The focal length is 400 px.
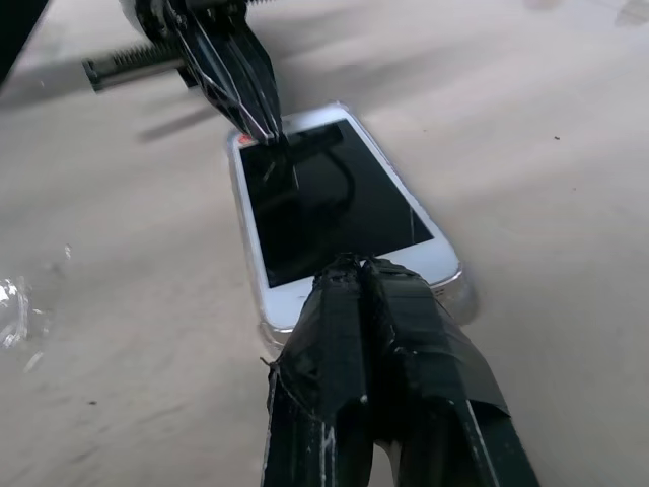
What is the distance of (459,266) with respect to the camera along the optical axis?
0.117 meters

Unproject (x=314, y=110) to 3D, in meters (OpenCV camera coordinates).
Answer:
(-0.002, -0.061, 0.183)

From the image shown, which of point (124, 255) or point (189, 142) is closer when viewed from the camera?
point (124, 255)

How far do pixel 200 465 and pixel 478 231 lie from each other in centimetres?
10.2

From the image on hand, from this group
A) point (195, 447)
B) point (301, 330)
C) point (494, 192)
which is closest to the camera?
point (301, 330)

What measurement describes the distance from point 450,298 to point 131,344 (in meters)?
0.095

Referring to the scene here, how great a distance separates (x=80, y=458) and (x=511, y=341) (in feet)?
0.368

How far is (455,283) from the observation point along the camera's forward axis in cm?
11.4

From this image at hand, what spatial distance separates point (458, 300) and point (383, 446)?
0.189 ft

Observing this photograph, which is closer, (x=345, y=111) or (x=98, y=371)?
(x=98, y=371)

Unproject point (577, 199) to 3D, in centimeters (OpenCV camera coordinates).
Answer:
(8.6, -1.5, 13.2)

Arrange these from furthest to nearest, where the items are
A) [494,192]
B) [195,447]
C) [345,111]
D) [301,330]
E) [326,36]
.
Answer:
[326,36] → [345,111] → [494,192] → [195,447] → [301,330]

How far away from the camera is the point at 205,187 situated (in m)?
0.166

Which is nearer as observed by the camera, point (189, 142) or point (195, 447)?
point (195, 447)

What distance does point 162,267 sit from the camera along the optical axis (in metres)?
0.140

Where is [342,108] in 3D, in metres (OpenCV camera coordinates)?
(0.011, -0.061, 0.182)

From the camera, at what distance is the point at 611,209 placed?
5.00 inches

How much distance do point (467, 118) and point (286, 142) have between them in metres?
0.079

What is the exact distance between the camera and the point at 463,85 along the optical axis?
0.190 metres

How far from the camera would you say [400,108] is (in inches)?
7.30

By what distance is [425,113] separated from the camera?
18.0 cm

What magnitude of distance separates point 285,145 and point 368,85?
66 mm

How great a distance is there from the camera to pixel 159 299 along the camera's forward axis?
0.427ft
